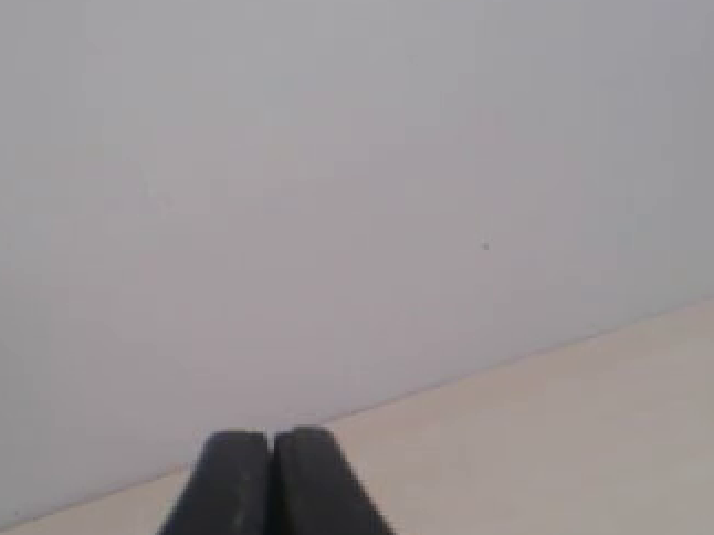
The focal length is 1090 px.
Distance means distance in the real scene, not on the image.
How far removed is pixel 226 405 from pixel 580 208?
25.3 cm

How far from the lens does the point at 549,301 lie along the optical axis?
693mm

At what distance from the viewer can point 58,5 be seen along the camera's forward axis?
601 millimetres

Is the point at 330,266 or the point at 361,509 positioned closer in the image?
the point at 361,509

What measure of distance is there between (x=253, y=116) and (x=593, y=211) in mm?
213

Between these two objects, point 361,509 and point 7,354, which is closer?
point 361,509

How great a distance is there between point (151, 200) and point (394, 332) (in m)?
0.174

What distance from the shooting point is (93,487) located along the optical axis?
0.715m

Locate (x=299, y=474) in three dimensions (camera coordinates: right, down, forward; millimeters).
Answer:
(-6, 20, 105)

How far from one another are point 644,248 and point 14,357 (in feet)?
1.299

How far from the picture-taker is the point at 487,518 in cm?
56.1

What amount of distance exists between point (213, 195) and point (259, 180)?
3.0 cm

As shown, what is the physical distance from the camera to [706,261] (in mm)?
691

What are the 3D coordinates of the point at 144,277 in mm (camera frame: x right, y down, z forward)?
(-131, 6, 665)

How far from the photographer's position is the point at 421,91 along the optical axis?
2.089ft

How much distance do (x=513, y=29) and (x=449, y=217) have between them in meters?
0.118

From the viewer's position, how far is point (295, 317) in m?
0.683

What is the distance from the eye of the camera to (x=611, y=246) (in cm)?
68.3

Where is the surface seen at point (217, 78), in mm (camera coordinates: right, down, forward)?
(-81, -110, 624)

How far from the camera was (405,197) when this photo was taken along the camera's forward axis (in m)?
0.660
